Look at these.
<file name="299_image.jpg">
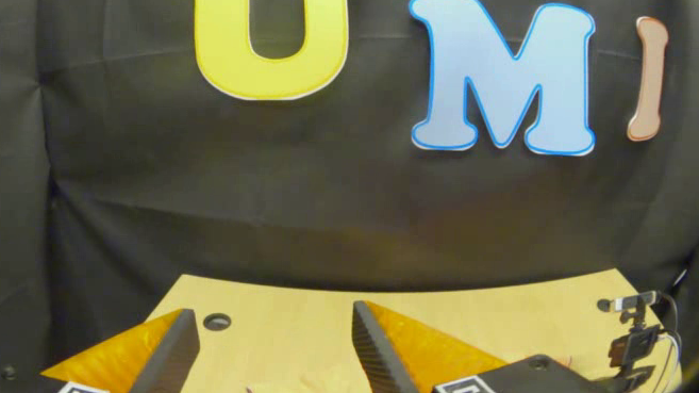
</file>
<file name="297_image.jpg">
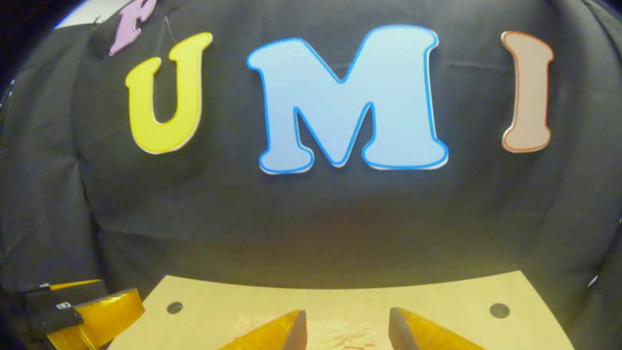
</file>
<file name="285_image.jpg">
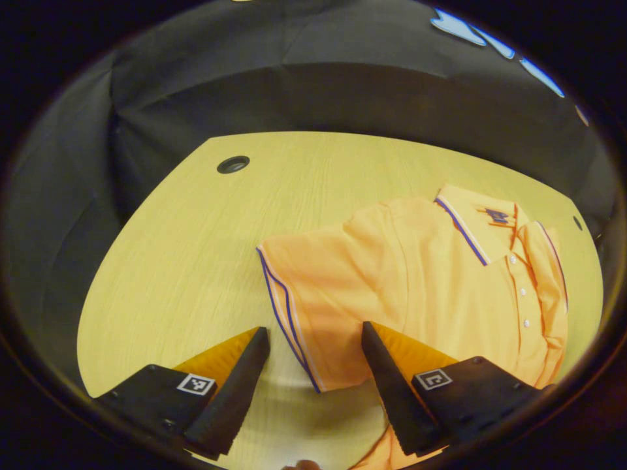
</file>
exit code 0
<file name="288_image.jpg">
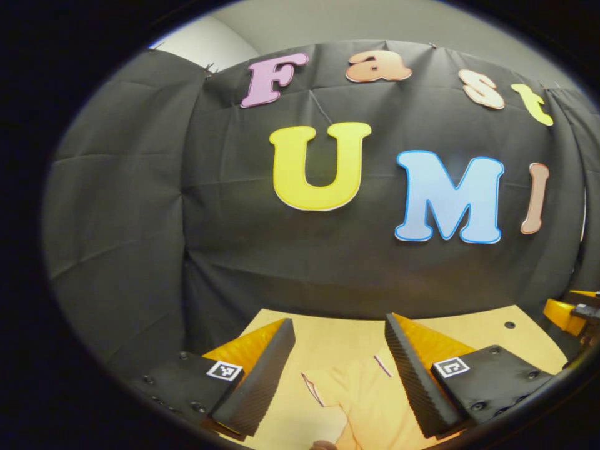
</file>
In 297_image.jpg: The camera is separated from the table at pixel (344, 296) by 54 centimetres.
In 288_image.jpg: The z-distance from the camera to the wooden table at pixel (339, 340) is 55 centimetres.
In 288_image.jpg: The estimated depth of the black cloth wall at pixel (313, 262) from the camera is 67 centimetres.
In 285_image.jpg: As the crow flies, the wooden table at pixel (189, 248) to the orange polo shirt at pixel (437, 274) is 26 centimetres.
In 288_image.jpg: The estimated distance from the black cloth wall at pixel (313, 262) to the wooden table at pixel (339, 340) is 32 centimetres.
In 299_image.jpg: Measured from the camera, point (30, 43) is 49 centimetres away.
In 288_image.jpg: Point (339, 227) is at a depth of 63 centimetres.
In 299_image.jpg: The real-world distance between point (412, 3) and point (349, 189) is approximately 41 centimetres.
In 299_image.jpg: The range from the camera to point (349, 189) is 64 centimetres.
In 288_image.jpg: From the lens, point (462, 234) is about 46 centimetres away.
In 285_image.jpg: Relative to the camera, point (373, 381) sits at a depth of 12 centimetres.
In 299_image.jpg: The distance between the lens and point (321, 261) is 69 centimetres.
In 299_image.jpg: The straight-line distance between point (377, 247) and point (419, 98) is 33 centimetres.
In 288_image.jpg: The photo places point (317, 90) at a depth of 61 centimetres.
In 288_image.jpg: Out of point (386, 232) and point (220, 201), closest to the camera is point (386, 232).
